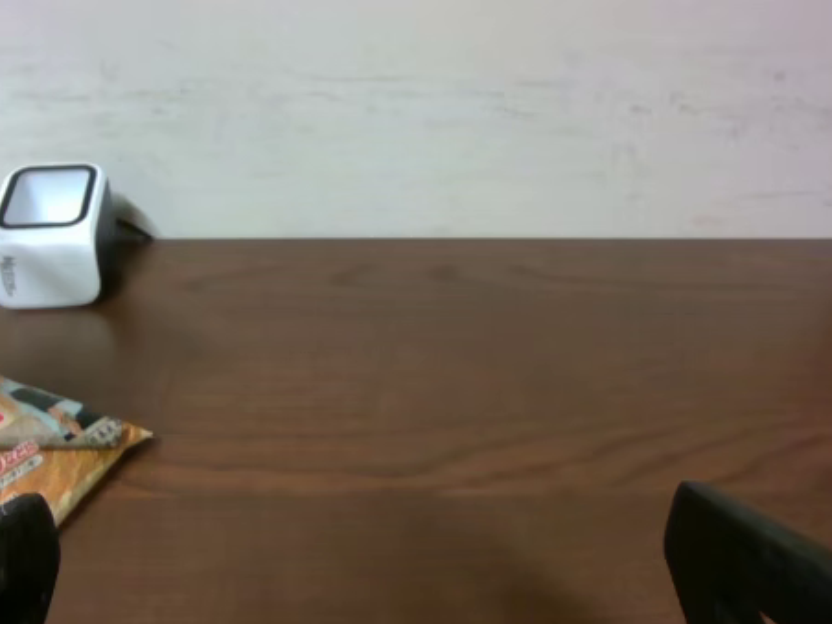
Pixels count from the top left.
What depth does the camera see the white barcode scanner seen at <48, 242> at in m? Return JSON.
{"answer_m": 0.46}
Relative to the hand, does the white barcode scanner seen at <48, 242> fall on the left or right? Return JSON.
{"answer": "left"}
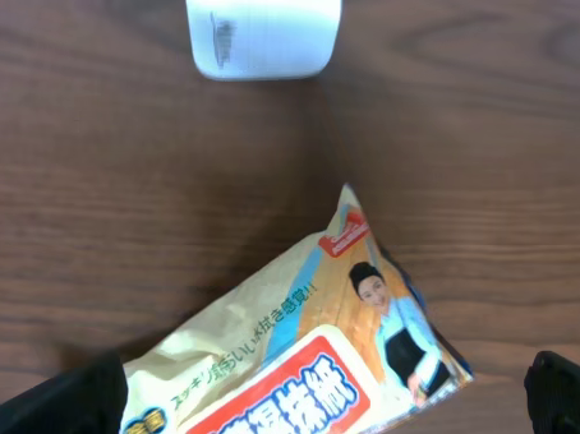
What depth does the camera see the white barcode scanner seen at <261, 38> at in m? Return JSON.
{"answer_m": 0.24}
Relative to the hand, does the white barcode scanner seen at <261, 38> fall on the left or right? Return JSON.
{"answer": "left"}
